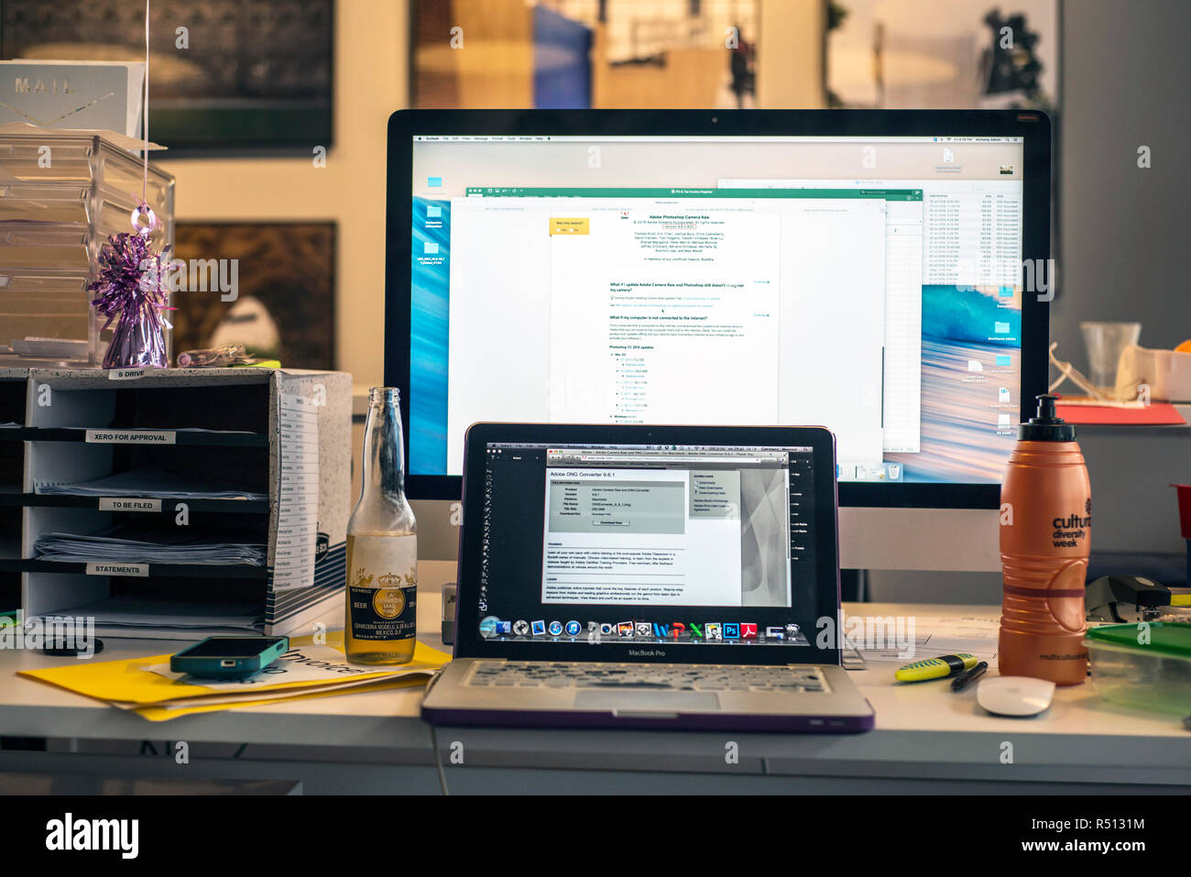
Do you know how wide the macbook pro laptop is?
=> About 32 cm
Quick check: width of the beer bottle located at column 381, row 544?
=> About 6 cm
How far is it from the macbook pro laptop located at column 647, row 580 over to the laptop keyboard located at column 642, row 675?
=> About 10 cm
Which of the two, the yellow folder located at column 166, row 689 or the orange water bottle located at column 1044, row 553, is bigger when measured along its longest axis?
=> The yellow folder
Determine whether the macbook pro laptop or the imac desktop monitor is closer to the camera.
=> The macbook pro laptop
